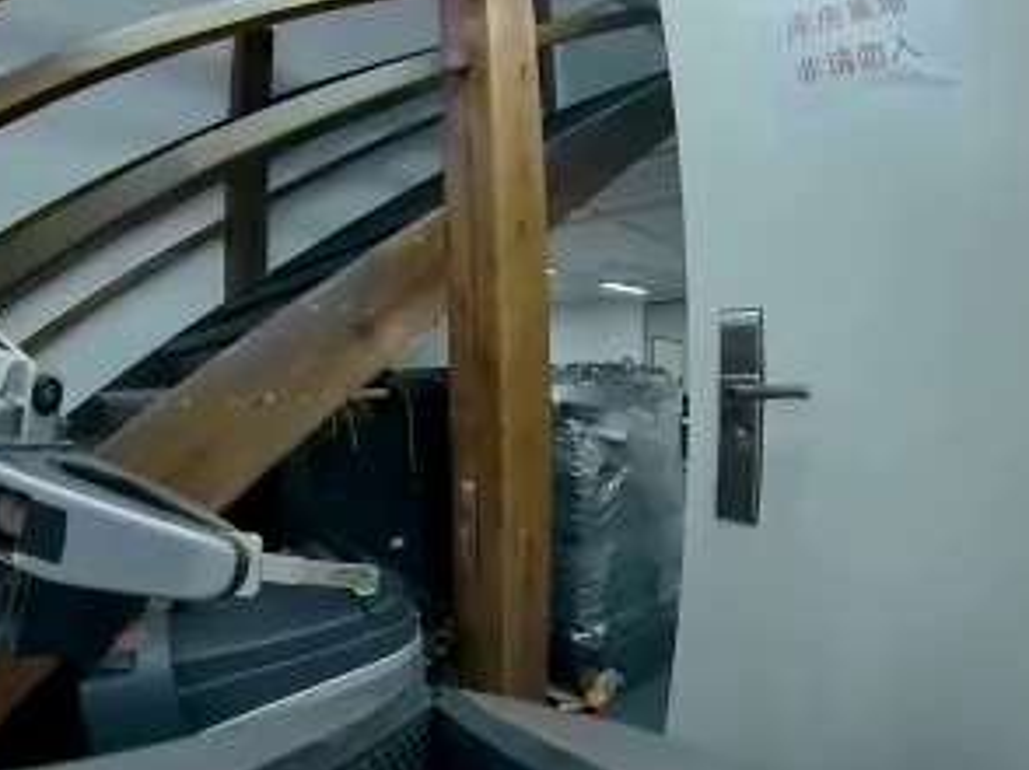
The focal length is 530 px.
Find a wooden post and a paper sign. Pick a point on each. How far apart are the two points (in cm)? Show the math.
Wooden post: pixel (495, 110), depth: about 95.0 cm
Paper sign: pixel (834, 43), depth: about 57.5 cm
Difference in the image plane: about 48.7 cm
Depth difference = 95.0 - 57.5 = 37.5 cm
Distance = sqrt(difference in the image plane^2 + depth difference^2) = sqrt(48.7^2 + 37.5^2) = 61.5 cm
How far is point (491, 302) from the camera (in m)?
1.00
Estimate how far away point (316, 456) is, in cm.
141.8
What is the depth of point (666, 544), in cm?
171.4
